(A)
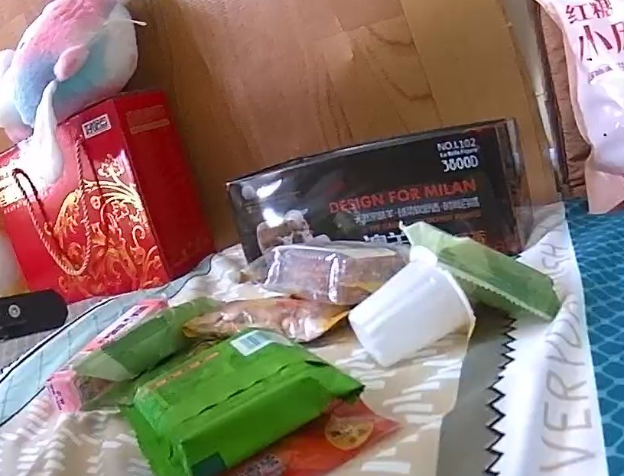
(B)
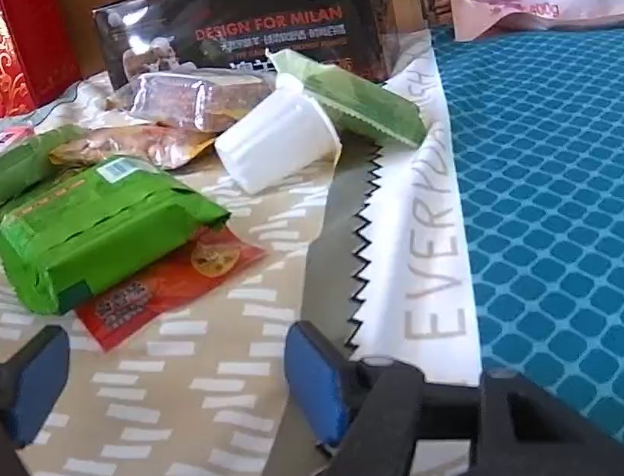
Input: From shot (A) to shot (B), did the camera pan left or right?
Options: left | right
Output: right
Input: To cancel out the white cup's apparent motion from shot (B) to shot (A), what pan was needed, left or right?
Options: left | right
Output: right
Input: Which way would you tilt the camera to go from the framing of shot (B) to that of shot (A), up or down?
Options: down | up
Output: up
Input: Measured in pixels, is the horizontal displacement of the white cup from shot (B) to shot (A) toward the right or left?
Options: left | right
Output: right
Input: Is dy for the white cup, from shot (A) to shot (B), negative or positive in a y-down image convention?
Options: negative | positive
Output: negative
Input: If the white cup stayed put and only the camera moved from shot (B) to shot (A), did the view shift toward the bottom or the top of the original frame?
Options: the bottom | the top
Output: the top
